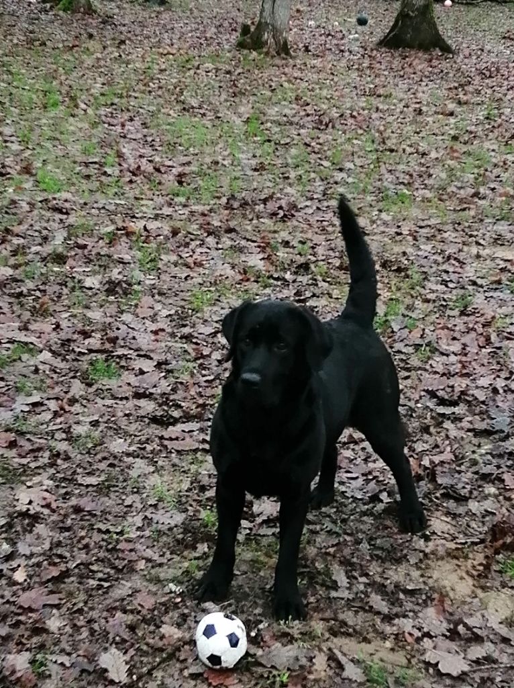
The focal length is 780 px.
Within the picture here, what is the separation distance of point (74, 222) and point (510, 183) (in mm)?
5425

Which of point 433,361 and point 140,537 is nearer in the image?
point 140,537

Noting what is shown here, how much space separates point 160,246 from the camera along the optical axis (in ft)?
26.0

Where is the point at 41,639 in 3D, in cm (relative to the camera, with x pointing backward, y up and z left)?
(-338, -128, 93)

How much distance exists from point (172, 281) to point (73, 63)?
929cm

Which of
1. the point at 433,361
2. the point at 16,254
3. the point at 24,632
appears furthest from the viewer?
the point at 16,254

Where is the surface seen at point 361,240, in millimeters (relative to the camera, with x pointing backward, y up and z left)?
(-4168, 552, -556)

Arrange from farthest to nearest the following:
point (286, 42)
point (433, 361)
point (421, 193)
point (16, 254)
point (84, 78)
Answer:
point (286, 42), point (84, 78), point (421, 193), point (16, 254), point (433, 361)

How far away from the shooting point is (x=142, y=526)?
13.6 ft

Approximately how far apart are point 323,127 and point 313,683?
1022 cm

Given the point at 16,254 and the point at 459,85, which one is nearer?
the point at 16,254

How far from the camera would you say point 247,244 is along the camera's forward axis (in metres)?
8.14

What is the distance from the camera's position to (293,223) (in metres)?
8.75

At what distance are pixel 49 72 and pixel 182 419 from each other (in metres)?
10.8

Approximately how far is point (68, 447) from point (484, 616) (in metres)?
2.61

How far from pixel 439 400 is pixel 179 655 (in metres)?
2.86

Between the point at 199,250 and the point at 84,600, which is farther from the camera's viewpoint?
the point at 199,250

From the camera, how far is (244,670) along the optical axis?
325cm

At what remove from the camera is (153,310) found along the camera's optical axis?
6.74 meters

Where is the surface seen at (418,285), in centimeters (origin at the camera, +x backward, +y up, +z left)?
(-730, 55, -150)

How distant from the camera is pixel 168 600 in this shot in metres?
3.62

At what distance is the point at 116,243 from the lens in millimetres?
7828

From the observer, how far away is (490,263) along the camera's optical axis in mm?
7754
